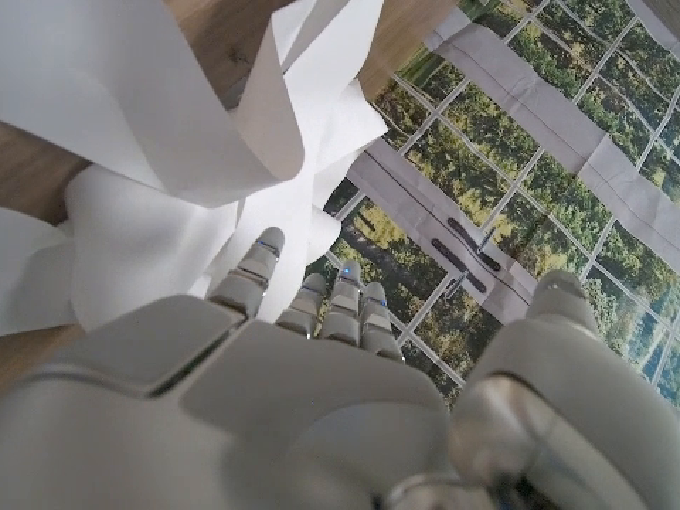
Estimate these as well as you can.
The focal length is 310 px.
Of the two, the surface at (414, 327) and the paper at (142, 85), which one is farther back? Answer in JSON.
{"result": "surface at (414, 327)"}

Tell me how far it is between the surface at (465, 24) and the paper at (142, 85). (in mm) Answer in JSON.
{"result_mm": 750}

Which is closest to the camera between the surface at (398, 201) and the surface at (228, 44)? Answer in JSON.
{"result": "surface at (228, 44)"}

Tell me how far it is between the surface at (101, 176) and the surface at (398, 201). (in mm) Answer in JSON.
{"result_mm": 421}

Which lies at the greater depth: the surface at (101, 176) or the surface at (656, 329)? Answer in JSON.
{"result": "surface at (656, 329)"}

